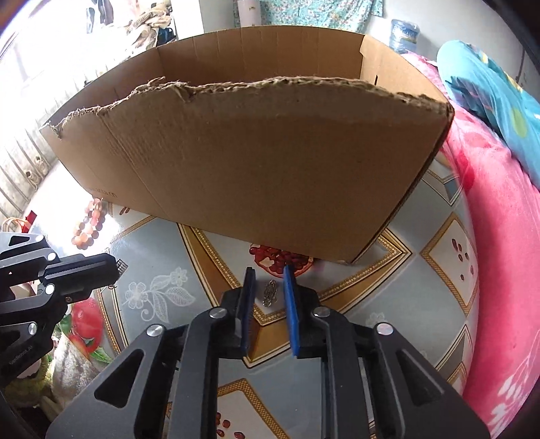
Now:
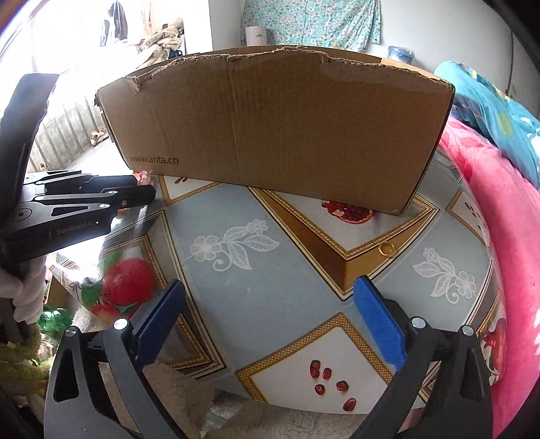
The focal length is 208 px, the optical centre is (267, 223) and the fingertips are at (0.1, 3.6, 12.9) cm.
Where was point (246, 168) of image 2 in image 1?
[167, 208]
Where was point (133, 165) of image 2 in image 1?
[89, 191]
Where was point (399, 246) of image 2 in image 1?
[337, 309]
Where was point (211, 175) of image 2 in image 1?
[144, 210]
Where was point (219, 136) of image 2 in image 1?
[131, 182]
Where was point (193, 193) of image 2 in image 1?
[132, 229]
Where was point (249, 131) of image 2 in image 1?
[151, 181]
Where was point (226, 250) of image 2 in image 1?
[151, 300]
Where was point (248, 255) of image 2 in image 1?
[167, 308]
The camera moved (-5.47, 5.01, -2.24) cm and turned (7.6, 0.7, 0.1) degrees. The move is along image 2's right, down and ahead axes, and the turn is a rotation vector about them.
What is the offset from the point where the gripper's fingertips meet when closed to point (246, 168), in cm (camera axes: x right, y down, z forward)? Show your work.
In image 1: (167, 208)
Lens distortion: too large to triangulate
Estimated depth ≈ 15.2 cm
Right of the camera ≈ -1.6 cm
Down from the camera ≈ -4.2 cm
Offset = (right, down, depth) - fingertips = (-1.6, -4.2, 15.2) - (0.1, 3.6, 12.9) = (-1.7, -7.8, 2.3) cm
Between the fingers? no
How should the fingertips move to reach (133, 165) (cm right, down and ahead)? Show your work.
In image 1: (89, 191)
Lens distortion: large, but it has little effect on this depth
Corrected for the turn = (89, 191) rotated by (-7.6, -0.7, -0.1) degrees = (87, 219)
Disparity in y = 219 - 165 = 54 px
Pixels from centre = 219 - 223 = -4 px
Depth = (focal length · move down - pixels from centre · move ahead) / disparity = (208 · 5.01 - (-4) · (-2.24)) / 54 = (1042.08 - 8.96) / 54 = 1033.12 / 54 = 19.1 cm
Right of the camera ≈ -15.0 cm
Down from the camera ≈ -6.5 cm
Offset = (right, down, depth) - fingertips = (-15.0, -6.5, 19.1) - (0.1, 3.6, 12.9) = (-15.1, -10.1, 6.2) cm
Between the fingers? no
